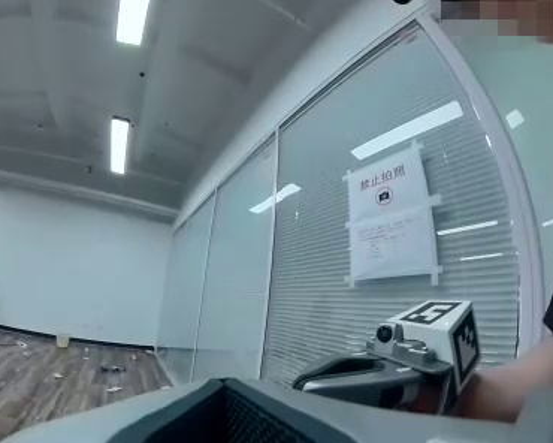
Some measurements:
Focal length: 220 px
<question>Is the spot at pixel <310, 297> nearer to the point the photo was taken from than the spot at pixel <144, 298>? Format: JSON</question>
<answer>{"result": true}</answer>
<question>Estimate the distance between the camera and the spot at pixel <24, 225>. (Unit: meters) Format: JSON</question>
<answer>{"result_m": 2.45}</answer>
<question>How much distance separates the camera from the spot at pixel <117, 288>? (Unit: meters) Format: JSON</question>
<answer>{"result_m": 3.19}</answer>
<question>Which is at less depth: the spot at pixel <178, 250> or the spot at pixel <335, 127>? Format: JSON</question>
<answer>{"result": "spot at pixel <335, 127>"}</answer>
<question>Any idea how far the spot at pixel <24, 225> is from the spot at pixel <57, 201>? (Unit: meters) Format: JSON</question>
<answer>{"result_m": 0.74}</answer>
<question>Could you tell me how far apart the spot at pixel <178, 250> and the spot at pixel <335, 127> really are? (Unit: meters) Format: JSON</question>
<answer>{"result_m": 2.94}</answer>
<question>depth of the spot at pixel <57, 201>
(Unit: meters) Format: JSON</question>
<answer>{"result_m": 2.96}</answer>
